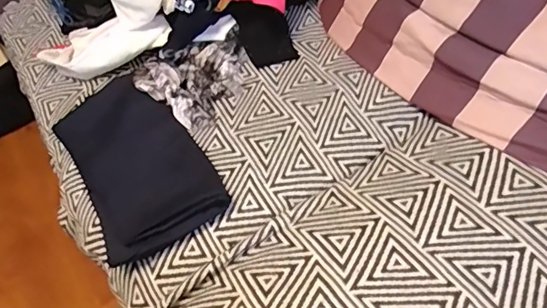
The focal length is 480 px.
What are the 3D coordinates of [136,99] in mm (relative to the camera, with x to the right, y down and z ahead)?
(-245, -96, 848)

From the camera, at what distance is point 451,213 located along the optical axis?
659 millimetres

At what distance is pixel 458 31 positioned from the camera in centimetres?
75.9

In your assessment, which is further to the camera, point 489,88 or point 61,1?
point 61,1

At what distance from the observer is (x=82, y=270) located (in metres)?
1.13

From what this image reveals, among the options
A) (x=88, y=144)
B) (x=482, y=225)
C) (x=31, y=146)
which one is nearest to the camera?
(x=482, y=225)

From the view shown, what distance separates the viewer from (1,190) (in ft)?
4.62

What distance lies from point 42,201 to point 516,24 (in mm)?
1254

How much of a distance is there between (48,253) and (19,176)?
344 millimetres

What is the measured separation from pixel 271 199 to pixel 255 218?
0.04m

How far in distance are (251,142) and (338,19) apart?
13.35 inches

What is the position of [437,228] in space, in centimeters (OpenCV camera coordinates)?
(22.3, 10.1, 64.7)

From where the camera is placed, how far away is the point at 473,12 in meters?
0.74

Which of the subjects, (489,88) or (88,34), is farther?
(88,34)

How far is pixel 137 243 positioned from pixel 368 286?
33.5cm

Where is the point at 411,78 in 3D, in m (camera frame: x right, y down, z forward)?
(0.238, -0.130, 0.819)

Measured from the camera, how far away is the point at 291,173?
2.564 ft

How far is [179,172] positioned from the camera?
2.487 ft

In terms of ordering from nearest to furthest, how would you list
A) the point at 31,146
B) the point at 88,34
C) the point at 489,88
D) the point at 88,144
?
1. the point at 489,88
2. the point at 88,144
3. the point at 88,34
4. the point at 31,146

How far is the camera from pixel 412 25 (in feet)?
2.66

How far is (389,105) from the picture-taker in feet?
2.75

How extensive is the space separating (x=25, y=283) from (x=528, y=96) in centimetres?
115.0

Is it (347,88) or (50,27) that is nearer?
(347,88)
